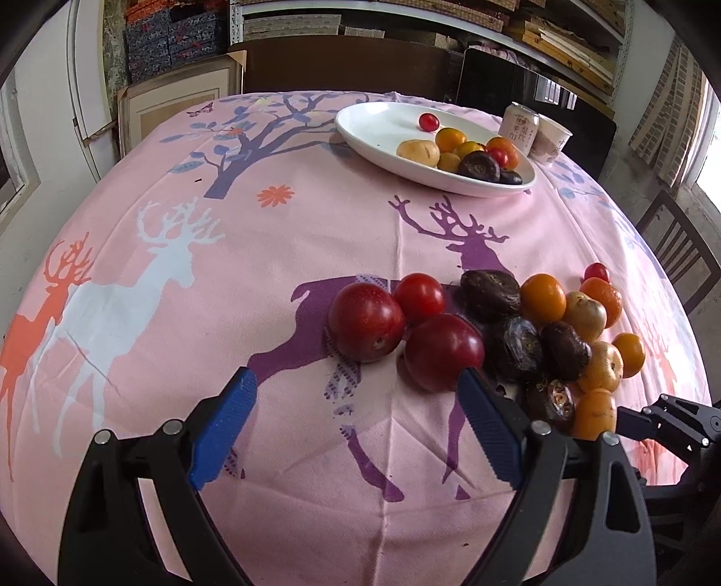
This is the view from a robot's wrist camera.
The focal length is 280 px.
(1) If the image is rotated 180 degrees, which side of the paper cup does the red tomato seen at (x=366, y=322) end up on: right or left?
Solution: Right
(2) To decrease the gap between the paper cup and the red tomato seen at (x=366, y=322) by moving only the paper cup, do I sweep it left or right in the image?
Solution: Left
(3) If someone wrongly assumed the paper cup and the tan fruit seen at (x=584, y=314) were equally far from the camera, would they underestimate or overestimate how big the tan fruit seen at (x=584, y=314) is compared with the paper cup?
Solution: Overestimate
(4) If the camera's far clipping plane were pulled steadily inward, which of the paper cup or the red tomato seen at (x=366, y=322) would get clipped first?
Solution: The paper cup
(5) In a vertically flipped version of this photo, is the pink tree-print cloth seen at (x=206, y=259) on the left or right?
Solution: Left
